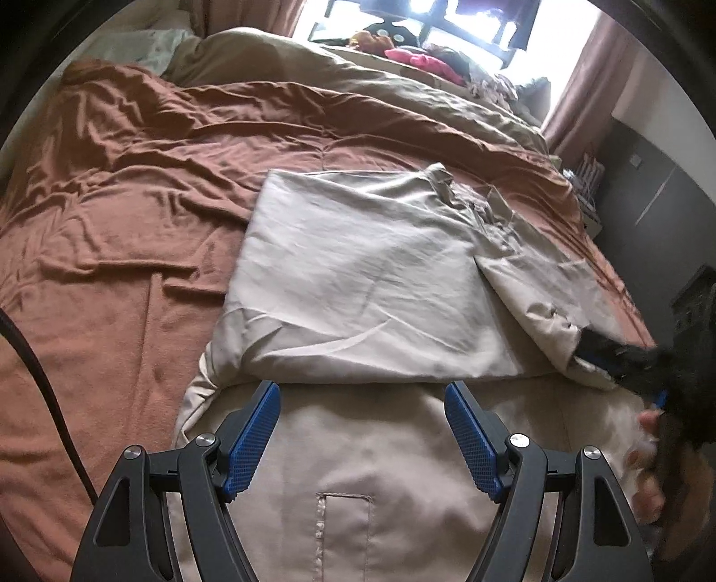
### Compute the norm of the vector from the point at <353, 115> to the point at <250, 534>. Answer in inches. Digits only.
26.6

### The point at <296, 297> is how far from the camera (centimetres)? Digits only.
20.6

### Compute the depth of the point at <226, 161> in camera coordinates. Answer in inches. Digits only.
13.1

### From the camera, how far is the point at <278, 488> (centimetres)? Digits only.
12.5

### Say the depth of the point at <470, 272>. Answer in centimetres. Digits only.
29.3

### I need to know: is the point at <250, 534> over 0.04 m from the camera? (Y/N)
Y

